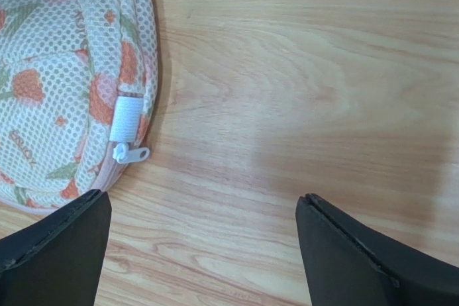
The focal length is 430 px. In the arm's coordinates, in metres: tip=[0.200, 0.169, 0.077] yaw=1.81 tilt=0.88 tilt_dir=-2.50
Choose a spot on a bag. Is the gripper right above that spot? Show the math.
Bag: at (42, 87)
Going straight down, the gripper lands at: (261, 178)
Offset right in the image ≈ -0.117 m
Offset up in the image ≈ 0.047 m
Image right, in the arm's axes = (cos(yaw), sin(yaw)) = (cos(1.81), sin(1.81)) = (-0.237, 0.972)
Image up, in the arm's axes = (-sin(yaw), cos(yaw)) = (-0.972, -0.237)
Move = offset right × image right + offset up × image up = -0.117 × (-0.237, 0.972) + 0.047 × (-0.972, -0.237) = (-0.018, -0.125) m
Target = tip + move = (0.200, 0.169) + (-0.018, -0.125) = (0.182, 0.044) m
Distance to move = √((-0.018)² + (-0.125)²) = 0.126 m
Lined up (within 0.02 m)? 0.126 ≥ 0.02, so no
